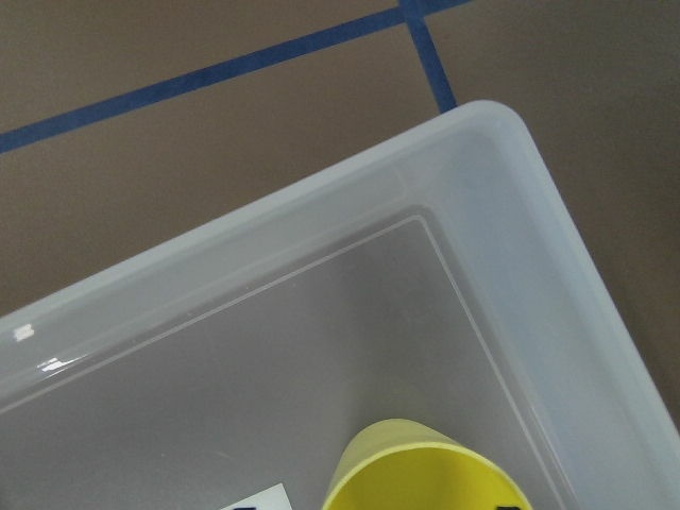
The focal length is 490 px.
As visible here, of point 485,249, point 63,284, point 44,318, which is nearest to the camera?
point 44,318

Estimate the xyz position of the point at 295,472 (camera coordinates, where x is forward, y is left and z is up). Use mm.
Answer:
(241, 22, -105)

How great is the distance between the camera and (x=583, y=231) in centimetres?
26.0

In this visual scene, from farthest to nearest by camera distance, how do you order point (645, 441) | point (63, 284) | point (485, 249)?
point (63, 284)
point (485, 249)
point (645, 441)

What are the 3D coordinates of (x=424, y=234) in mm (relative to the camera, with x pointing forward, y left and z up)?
(255, -43, 12)

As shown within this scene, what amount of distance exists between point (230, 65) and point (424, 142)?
14.8 centimetres

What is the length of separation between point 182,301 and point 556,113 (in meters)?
0.219

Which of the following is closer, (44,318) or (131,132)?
(44,318)

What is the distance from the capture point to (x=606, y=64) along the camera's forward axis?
269 mm

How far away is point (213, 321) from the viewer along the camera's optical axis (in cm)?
24.7

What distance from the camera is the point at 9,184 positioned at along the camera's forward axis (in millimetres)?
251

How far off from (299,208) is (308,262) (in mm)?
86

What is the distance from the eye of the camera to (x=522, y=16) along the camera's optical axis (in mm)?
270

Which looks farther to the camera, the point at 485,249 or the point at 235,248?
the point at 485,249

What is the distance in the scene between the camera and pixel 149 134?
256mm

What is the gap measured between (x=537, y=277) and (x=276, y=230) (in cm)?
10.3

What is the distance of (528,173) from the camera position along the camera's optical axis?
0.158m

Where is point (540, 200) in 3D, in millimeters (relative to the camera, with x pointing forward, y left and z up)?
(159, -64, 18)

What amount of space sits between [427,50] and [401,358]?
0.539 feet

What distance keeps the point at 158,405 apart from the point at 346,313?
102 mm

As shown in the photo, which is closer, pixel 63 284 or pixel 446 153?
pixel 446 153

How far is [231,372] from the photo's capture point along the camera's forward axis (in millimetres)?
245

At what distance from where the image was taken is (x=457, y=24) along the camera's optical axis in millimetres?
268
